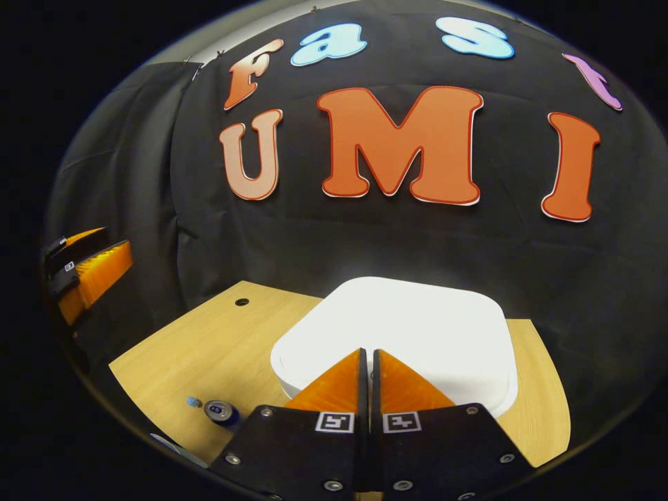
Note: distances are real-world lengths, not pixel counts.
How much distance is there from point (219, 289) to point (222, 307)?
0.706ft

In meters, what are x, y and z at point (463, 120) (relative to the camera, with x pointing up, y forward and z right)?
(0.305, 0.319, 0.245)

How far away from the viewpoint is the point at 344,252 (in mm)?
600

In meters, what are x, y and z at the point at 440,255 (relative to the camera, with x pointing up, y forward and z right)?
(-0.011, 0.476, 0.247)

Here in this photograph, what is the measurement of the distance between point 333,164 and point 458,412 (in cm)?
54.2

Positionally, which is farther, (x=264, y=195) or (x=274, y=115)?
(x=264, y=195)

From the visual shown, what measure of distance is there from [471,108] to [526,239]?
348mm

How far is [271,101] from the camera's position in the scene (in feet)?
1.64

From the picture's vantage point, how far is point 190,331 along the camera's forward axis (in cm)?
55.8

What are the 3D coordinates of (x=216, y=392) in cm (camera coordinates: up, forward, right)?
(-34.5, 34.5, -27.9)

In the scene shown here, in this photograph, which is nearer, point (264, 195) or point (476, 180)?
point (476, 180)

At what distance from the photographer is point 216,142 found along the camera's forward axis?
0.66 m

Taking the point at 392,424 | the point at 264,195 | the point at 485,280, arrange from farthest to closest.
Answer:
the point at 264,195 > the point at 485,280 > the point at 392,424

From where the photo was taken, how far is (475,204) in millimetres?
390

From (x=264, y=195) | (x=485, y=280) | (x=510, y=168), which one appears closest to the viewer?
(x=510, y=168)

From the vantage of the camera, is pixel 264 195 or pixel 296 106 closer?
pixel 296 106

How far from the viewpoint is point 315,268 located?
675mm

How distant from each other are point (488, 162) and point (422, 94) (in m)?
0.22

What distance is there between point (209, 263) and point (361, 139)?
0.79m

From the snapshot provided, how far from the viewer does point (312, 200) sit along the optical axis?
579 millimetres

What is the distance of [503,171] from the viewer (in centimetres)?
33.0

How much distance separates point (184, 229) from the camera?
31.17 inches

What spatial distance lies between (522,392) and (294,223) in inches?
30.08
